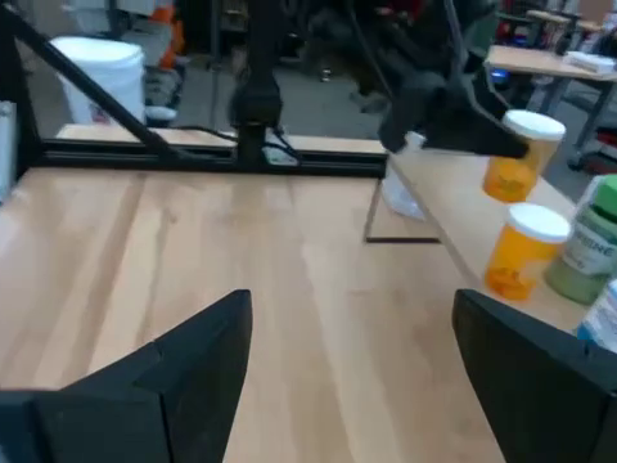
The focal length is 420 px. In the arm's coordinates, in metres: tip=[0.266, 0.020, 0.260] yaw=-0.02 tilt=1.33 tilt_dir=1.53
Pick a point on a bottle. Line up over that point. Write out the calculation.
Bottle: pixel (613, 223)
Where the gripper would land: below the picture
Offset right in the picture ≈ 0.215 m
Offset up in the picture ≈ 0.172 m
Picture right, in the arm's axes = (cos(yaw), sin(yaw)) = (cos(-0.02), sin(-0.02)) = (1.000, -0.020)
Picture up, in the arm's axes = (-sin(yaw), cos(yaw)) = (0.020, 1.000)
Move = offset right · picture right + offset up · picture up = 0.215 · (1.000, -0.020) + 0.172 · (0.020, 1.000) = (0.218, 0.168) m
Goal = tip + move = (0.266, 0.020) + (0.218, 0.168) = (0.484, 0.188) m
Length of the move = √(0.218² + 0.168²) = 0.275 m
Lined up already (within 0.02 m)? 0.275 ≥ 0.02, so no
